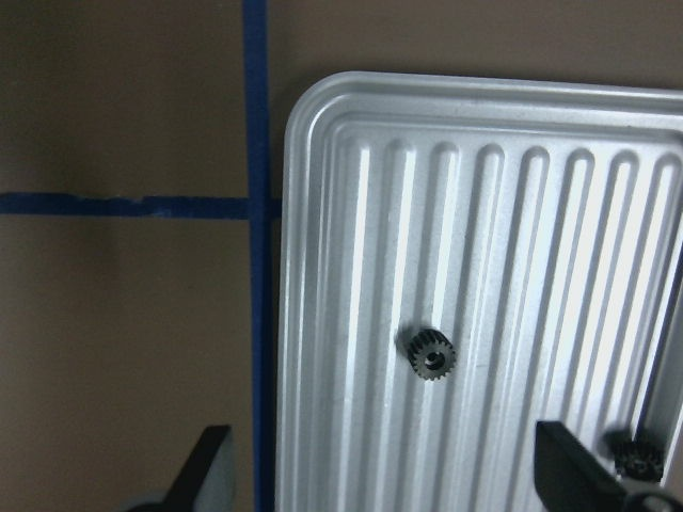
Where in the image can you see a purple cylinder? I can't tell, because I don't see any purple cylinder.
